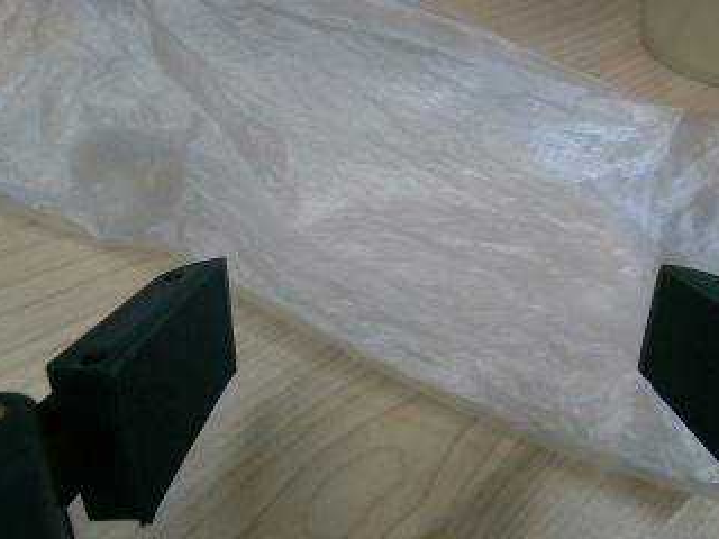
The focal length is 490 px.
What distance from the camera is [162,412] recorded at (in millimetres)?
73

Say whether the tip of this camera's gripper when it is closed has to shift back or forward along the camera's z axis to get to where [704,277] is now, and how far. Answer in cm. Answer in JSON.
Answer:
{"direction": "back", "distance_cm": 3.1}

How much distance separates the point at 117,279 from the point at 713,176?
0.639ft

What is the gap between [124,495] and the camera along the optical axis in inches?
2.59

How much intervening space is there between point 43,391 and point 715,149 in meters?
0.222

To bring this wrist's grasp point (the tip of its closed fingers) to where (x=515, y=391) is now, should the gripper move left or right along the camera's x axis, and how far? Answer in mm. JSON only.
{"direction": "right", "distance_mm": 22}

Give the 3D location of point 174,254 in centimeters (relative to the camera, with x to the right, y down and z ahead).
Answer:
(-5.0, -0.4, 13.7)

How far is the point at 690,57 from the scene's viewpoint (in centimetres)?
21.0

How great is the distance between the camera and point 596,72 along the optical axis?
20.5 centimetres

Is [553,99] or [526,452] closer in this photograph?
[526,452]

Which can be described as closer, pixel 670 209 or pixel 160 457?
pixel 160 457

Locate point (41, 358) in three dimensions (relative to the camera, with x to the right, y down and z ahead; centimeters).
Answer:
(-7.4, 2.1, 11.8)

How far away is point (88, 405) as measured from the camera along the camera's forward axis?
0.063 meters

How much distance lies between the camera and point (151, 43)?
19.3 centimetres

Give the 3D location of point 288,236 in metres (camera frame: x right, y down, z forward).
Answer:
(-0.020, -0.009, 0.143)

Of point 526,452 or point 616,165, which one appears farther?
point 616,165

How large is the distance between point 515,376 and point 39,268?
0.126 meters

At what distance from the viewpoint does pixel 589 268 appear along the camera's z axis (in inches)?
5.64

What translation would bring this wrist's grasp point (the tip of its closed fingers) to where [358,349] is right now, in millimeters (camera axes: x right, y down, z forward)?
(-18, 13, 12)

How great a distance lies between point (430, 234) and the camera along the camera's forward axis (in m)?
0.147

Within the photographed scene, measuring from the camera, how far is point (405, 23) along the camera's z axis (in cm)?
21.6

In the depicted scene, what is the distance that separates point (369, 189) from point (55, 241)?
8.9 centimetres

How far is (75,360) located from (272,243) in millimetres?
81

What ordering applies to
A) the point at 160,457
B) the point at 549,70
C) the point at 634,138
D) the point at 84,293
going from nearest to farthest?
1. the point at 160,457
2. the point at 84,293
3. the point at 634,138
4. the point at 549,70

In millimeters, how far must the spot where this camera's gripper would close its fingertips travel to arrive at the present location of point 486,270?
35

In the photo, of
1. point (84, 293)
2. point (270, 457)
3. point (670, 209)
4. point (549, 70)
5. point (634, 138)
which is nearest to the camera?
point (270, 457)

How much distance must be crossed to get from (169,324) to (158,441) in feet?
0.055
